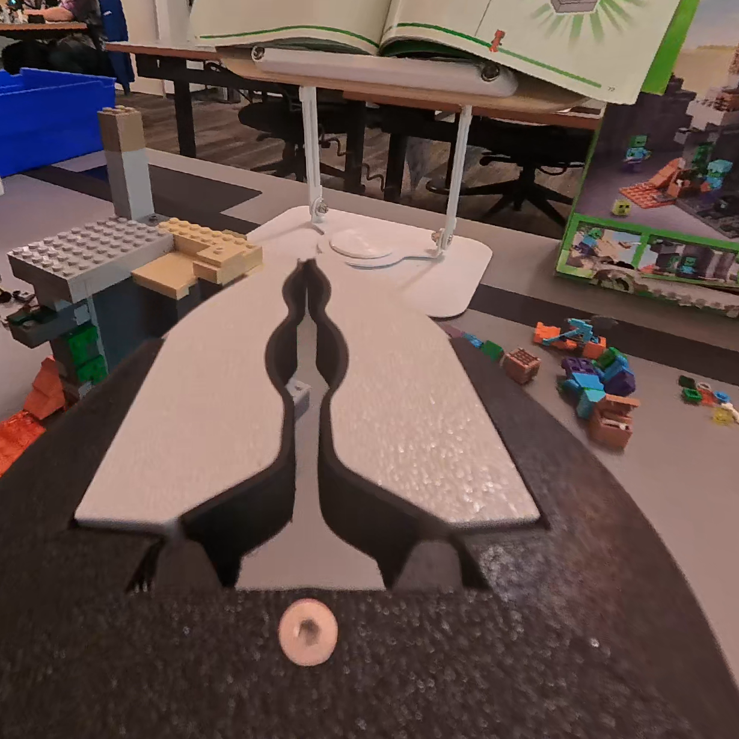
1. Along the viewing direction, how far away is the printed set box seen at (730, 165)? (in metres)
0.371
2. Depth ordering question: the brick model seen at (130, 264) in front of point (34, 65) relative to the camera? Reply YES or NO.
YES
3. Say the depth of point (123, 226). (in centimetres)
24.1
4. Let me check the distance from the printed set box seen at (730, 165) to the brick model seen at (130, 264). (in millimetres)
420
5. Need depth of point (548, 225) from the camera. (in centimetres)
243.4
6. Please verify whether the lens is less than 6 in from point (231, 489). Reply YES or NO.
YES
